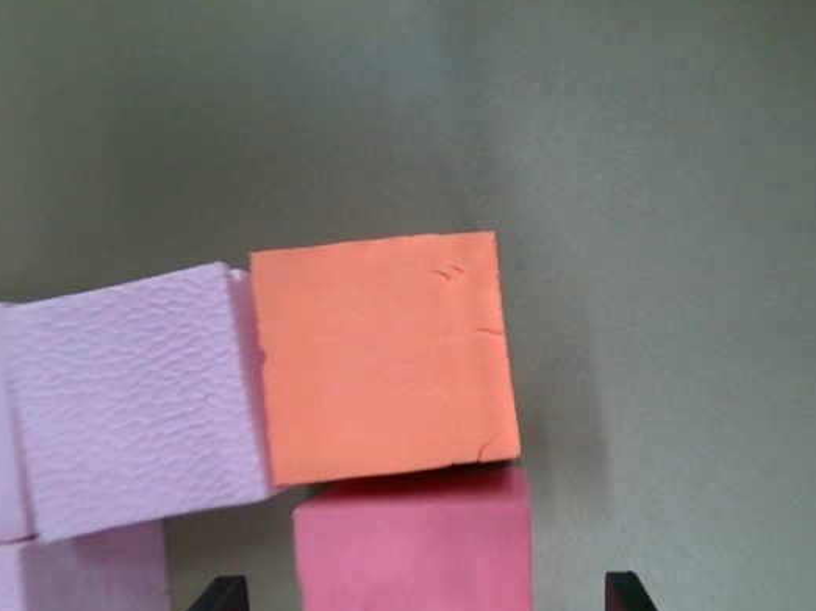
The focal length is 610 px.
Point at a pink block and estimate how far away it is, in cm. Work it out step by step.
Position in the image: (136, 405)
Opposite edges: (18, 423), (256, 378)
Span in pixels = √((256 − 18)² + (423 − 378)²) = 242 px
Physical span ≈ 6.1 cm
Distance from the camera = focal length × physical span ÷ span in pixels = 610 × 6.1 ÷ 242 = 15.4 cm
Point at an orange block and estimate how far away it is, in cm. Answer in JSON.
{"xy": [383, 358], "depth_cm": 15.1}
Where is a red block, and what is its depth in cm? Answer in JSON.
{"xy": [418, 608], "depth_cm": 14.2}
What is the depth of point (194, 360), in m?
0.149
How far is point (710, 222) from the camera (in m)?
0.206
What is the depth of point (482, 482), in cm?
16.5
